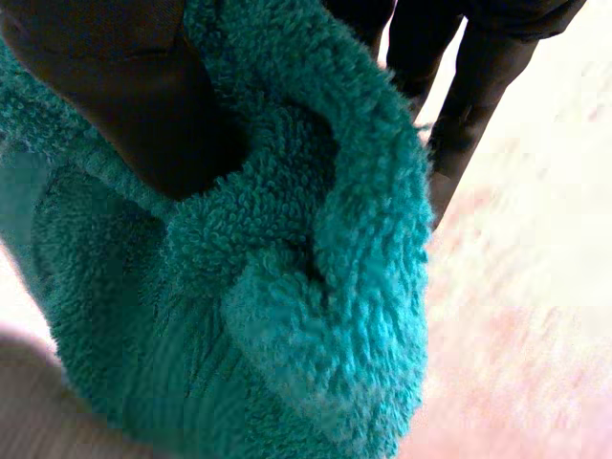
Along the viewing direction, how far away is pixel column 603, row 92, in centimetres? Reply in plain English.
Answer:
The distance from the camera to pixel column 603, row 92 is 61.8 centimeters.
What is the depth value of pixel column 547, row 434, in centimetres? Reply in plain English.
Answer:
The distance from the camera to pixel column 547, row 434 is 60.0 centimeters.
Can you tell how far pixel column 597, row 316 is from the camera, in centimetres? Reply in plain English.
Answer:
The camera is separated from pixel column 597, row 316 by 61.3 centimeters.
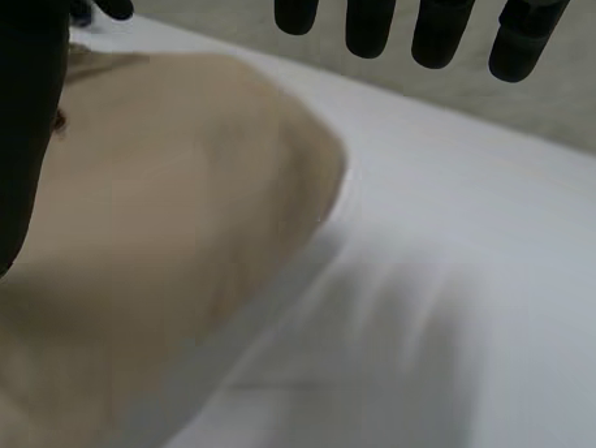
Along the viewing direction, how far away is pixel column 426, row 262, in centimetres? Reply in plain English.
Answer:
The distance from the camera to pixel column 426, row 262 is 28.6 centimeters.
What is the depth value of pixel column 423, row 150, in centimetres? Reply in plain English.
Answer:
The distance from the camera to pixel column 423, row 150 is 45.8 centimeters.
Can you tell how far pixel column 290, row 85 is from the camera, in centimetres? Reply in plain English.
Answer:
The camera is separated from pixel column 290, row 85 by 57.8 centimeters.
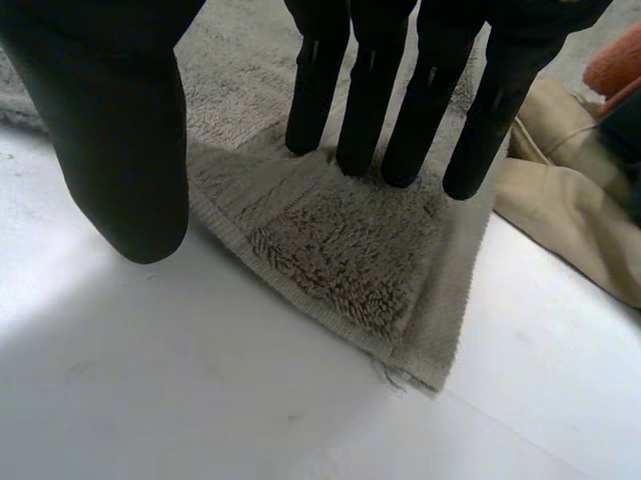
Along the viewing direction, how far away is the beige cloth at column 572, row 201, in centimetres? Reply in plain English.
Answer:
The distance from the camera to the beige cloth at column 572, row 201 is 19.0 centimeters.
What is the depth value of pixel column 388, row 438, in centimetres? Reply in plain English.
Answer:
The distance from the camera to pixel column 388, row 438 is 9.6 centimeters.
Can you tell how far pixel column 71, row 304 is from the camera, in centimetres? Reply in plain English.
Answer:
The camera is separated from pixel column 71, row 304 by 9.1 centimeters.
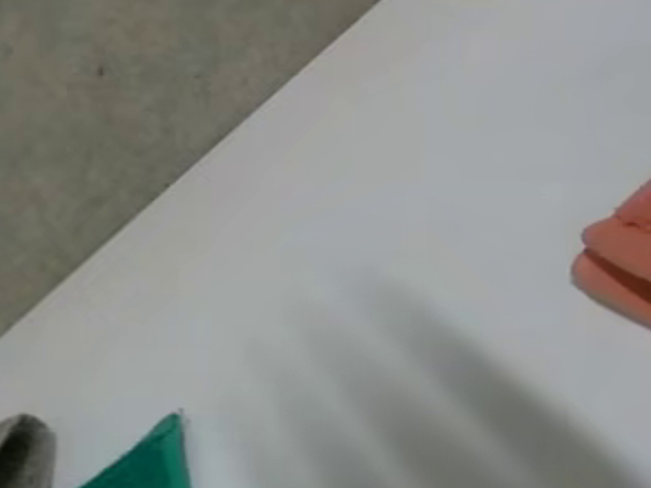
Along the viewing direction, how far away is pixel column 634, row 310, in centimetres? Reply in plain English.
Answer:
The distance from the camera to pixel column 634, row 310 is 28.8 centimeters.
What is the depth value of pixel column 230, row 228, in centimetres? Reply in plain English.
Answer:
The distance from the camera to pixel column 230, row 228 is 53.3 centimeters.
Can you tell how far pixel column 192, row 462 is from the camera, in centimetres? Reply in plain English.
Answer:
The camera is separated from pixel column 192, row 462 by 37.4 centimeters.
